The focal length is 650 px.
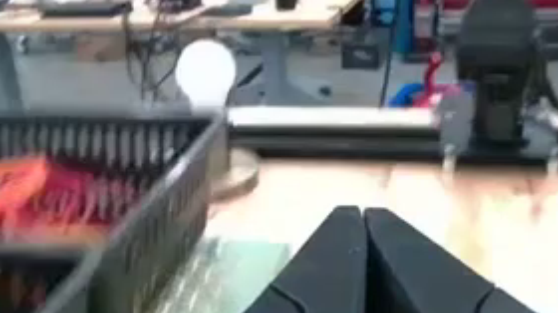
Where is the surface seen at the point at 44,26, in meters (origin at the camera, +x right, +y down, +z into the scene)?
(-0.758, -0.423, 2.107)

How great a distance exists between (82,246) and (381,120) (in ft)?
2.128

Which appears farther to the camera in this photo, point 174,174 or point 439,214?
point 439,214

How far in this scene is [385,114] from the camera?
0.830 metres

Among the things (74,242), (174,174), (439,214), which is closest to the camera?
(74,242)

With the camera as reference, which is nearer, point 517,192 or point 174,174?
point 174,174

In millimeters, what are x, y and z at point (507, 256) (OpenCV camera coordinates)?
(190, 82, 531)

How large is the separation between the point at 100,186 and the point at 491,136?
507 mm

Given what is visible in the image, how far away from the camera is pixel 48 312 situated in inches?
6.20

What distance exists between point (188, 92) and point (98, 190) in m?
0.364

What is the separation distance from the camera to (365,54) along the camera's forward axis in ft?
6.634

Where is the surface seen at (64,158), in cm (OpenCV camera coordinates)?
(-9.7, 0.1, 29.7)

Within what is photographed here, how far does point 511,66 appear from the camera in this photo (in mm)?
652

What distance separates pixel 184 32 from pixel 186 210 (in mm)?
1796

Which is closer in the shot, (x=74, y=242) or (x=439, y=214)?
(x=74, y=242)

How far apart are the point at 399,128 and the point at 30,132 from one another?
21.05 inches

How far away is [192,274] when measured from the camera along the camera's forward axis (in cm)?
26.6

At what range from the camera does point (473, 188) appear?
0.647 m

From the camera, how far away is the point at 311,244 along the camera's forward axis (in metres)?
0.090

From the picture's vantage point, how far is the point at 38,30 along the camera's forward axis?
212.2 centimetres

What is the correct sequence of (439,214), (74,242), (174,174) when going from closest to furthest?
(74,242), (174,174), (439,214)

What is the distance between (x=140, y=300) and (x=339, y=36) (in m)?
1.810

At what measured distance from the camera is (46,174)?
28.7cm
